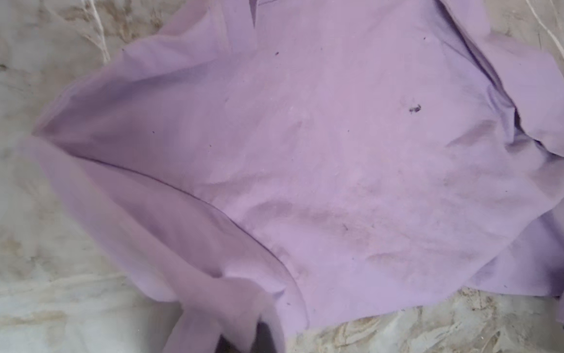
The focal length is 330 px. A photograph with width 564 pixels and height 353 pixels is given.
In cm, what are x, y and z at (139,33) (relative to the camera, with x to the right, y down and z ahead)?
(-9.7, -9.0, 20.8)

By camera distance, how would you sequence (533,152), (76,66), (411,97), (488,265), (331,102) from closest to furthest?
(76,66), (331,102), (411,97), (488,265), (533,152)

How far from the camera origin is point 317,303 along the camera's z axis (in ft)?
0.831

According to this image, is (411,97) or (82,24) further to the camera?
(411,97)

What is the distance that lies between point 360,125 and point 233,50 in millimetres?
128

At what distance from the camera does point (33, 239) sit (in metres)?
0.177

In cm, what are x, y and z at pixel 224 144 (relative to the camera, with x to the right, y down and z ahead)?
(-4.2, -2.1, 22.8)

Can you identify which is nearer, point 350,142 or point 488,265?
point 350,142

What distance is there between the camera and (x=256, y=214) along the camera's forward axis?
233mm

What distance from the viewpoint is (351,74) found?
0.287m

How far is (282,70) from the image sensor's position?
255 mm

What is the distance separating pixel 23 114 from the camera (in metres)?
0.176

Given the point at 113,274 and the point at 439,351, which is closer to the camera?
the point at 113,274

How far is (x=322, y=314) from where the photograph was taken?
257 millimetres

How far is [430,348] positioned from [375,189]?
0.481 feet

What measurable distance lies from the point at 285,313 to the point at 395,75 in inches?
8.60

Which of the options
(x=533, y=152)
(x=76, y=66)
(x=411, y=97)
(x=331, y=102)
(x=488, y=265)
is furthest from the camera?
(x=533, y=152)

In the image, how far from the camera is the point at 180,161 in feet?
0.702

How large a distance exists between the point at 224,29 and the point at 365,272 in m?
0.200

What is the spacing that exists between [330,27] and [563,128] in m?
0.294

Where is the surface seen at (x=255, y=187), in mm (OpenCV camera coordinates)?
(-20, 7, 235)

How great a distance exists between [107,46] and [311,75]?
6.05 inches

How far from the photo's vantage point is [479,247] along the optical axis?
0.316 m
